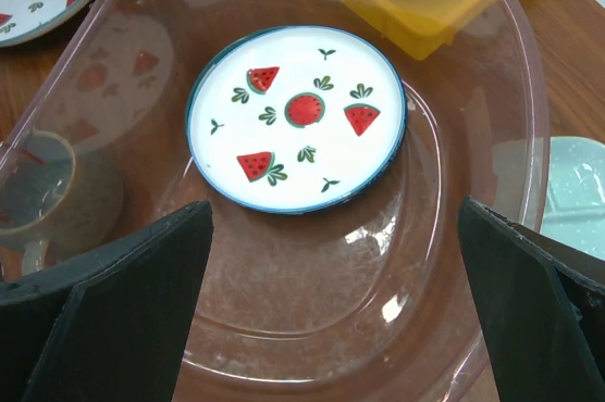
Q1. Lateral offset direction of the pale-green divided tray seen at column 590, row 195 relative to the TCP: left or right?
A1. right

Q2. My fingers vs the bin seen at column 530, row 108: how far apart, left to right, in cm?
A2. right 12.0

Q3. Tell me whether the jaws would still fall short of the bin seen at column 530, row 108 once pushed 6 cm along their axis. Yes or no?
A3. yes

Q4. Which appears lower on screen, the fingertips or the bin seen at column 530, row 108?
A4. the fingertips

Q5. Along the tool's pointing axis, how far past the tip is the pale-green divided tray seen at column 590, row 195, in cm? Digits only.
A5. 13.7

